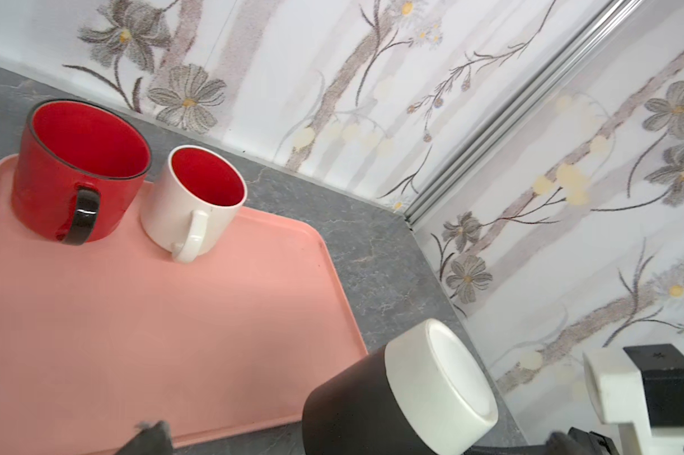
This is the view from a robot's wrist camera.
Query: Seen in the photo, is the white mug at (193, 202) positioned left or right of the red mug at (85, 153)?
Result: Right.
Query: Judging by the image, which way, down or up, should the pink tray at (108, 337) go to reach the white handle?
Result: Up.
Query: If the pink tray at (108, 337) is your reference, is the white mug at (193, 202) up or down in this image?
Result: Up.
Query: Is the hand placed to the right of the white handle? (Y/N)
Result: Y.
Query: Advancing 610 mm: do the gripper fingertips pass the red mug at (85, 153)? (Y/N)
Result: Y.
Query: Direction in the image for moving the pink tray at (108, 337) to the red mug at (85, 153)? Answer up or down.
Result: Up.
